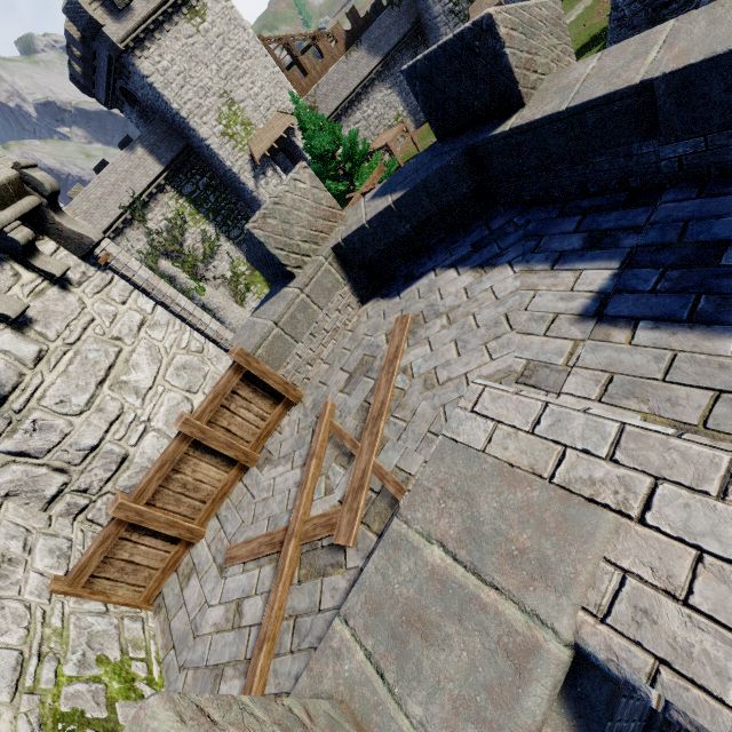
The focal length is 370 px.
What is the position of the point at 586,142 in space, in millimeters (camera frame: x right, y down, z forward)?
(2248, -2283, 3736)

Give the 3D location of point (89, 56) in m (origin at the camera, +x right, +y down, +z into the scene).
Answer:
(-19.93, -22.32, 26.41)

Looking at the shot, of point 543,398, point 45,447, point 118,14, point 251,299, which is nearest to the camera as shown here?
point 543,398

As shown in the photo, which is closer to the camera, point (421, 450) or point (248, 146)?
point (421, 450)

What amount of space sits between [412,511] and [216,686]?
10.4ft

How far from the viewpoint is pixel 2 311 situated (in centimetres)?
490

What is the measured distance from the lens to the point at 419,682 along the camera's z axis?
1589mm

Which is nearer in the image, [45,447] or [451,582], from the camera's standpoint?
[451,582]

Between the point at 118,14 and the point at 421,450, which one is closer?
the point at 421,450

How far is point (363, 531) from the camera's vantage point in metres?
3.48

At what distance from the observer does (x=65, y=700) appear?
3170 millimetres

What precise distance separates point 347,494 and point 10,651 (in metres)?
3.25

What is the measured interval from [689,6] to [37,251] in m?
25.4

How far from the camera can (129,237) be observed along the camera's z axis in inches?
1180

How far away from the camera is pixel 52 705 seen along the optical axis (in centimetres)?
307

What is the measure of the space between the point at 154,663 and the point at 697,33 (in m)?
7.94

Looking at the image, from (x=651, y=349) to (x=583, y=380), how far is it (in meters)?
0.51

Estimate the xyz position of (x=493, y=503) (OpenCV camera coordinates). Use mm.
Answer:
(638, 690, 1831)

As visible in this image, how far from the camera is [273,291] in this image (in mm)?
5805

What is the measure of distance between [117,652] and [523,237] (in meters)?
6.57

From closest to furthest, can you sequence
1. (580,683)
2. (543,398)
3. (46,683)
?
(580,683), (543,398), (46,683)

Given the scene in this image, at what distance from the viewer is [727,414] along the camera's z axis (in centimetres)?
231

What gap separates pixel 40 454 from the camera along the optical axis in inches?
200
